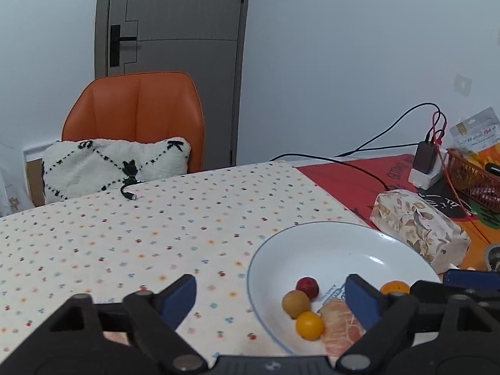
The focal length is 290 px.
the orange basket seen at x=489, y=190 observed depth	51.9 cm
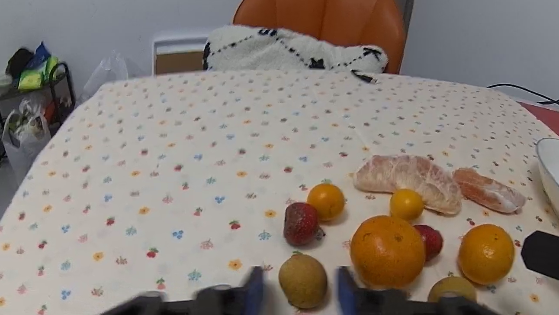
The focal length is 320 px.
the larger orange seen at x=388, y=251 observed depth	16.0 cm
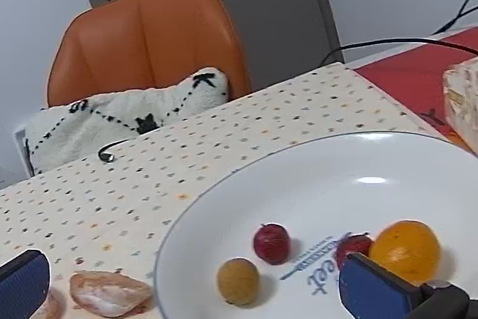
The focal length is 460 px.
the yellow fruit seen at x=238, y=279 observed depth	25.2 cm
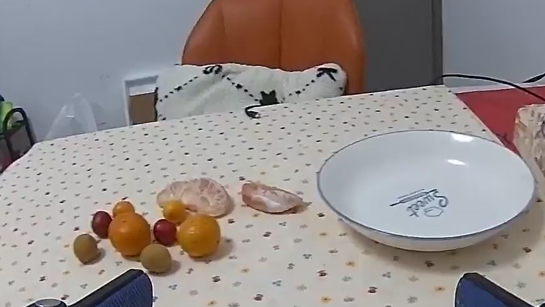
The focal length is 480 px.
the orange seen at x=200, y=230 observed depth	42.5 cm
